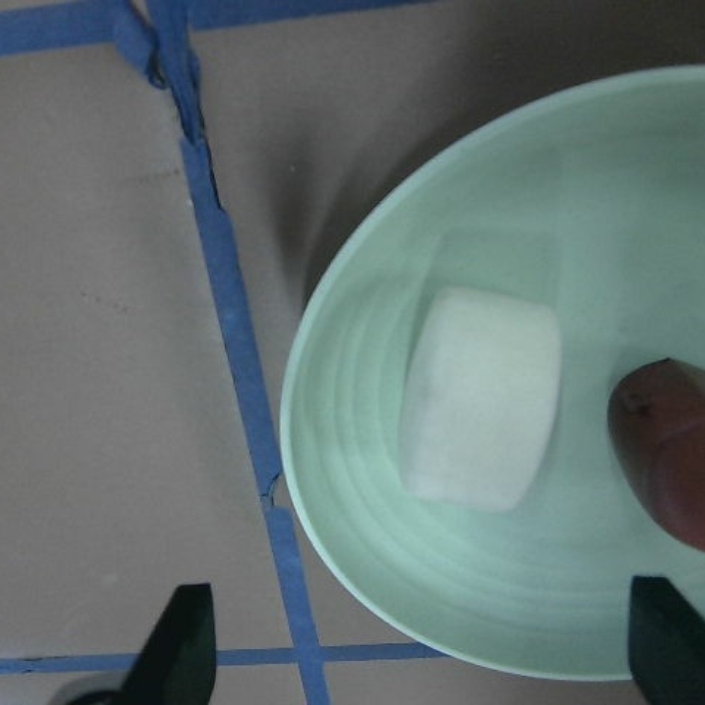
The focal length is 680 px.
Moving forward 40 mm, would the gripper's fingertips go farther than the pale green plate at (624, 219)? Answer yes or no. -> Yes
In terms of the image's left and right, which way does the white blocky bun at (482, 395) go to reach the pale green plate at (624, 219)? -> Right
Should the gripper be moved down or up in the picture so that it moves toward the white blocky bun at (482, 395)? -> Up
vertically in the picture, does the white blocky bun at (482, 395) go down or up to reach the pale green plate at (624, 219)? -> Up
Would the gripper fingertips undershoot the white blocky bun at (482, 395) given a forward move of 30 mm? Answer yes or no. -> No
